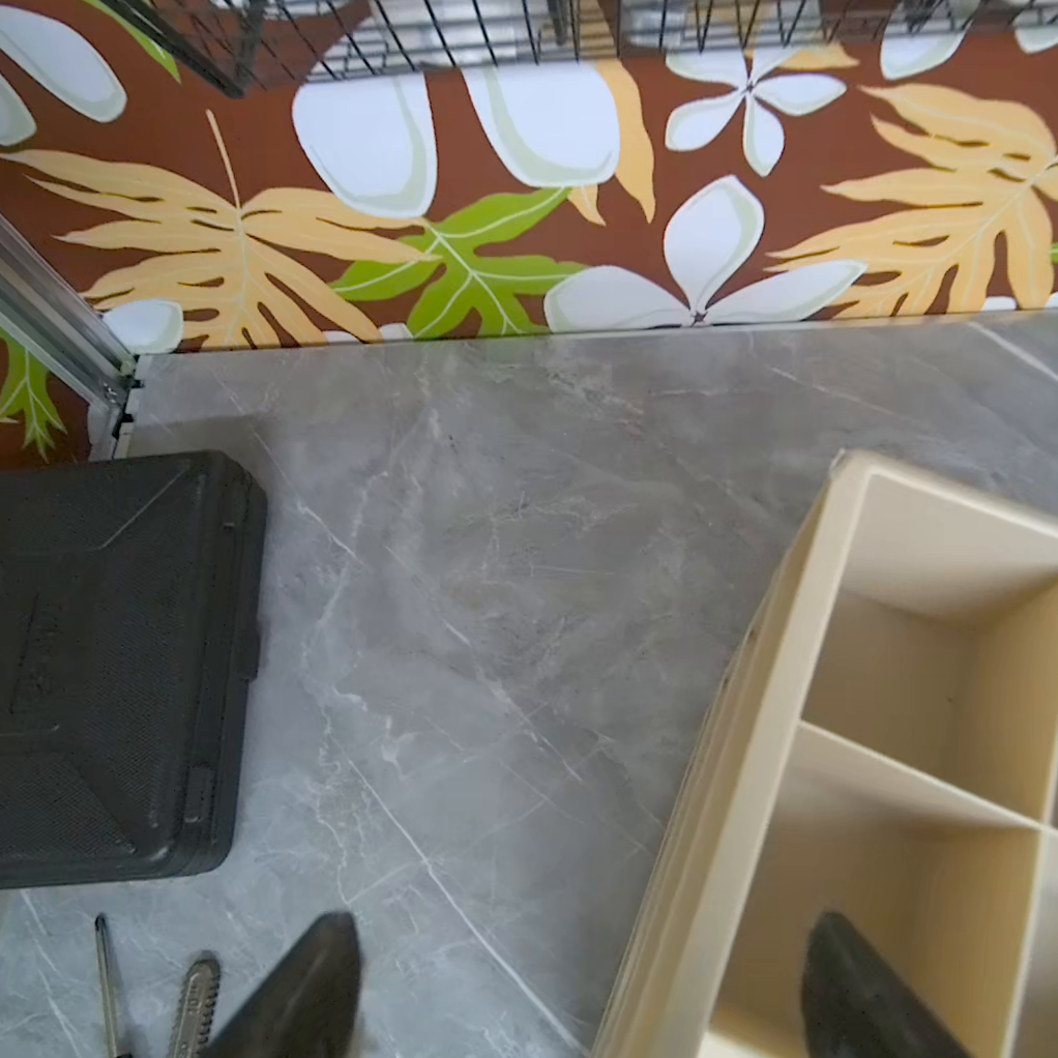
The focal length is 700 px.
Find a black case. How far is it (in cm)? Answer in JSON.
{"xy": [66, 771], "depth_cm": 36.6}
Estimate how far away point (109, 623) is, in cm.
39.5
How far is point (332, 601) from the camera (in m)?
0.458
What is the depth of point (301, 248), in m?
0.478
